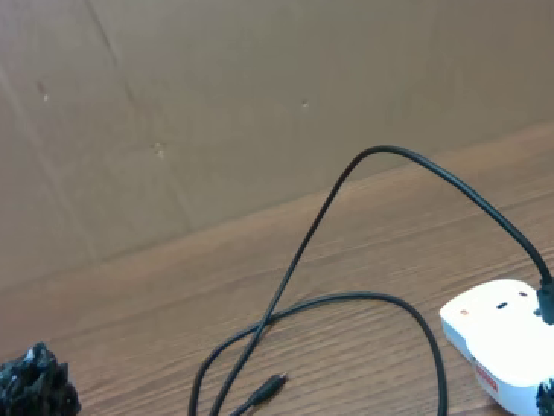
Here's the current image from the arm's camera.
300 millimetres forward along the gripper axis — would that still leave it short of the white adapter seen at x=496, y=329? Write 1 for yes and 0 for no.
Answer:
0
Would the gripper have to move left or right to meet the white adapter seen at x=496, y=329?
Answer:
Hmm, right.
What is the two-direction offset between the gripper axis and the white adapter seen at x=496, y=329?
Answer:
It's 101 millimetres right and 112 millimetres down in the gripper's frame.
